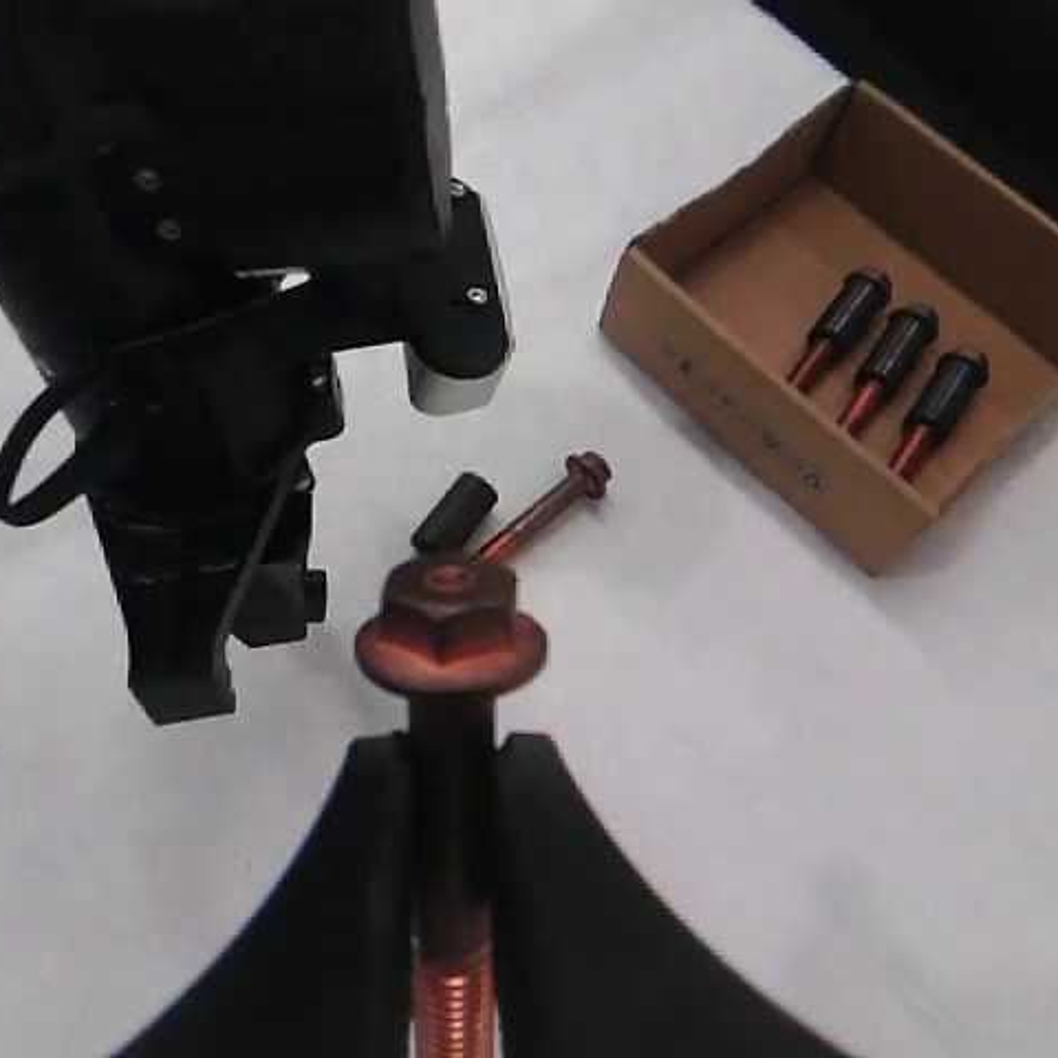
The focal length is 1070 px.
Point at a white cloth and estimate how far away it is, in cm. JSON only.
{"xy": [871, 781], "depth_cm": 37.5}
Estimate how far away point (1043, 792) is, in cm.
37.5
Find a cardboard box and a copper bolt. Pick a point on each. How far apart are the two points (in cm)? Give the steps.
Cardboard box: pixel (719, 292), depth ≈ 46.9 cm
Copper bolt: pixel (587, 472), depth ≈ 41.5 cm
Offset in the image plane ≈ 10.2 cm
Depth offset = 46.9 - 41.5 = 5.4 cm
Total distance = √(offset in the image plane² + depth offset²) = √(10.2² + 5.4²) = 11.5 cm
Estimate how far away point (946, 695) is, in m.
0.390
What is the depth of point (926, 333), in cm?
43.4
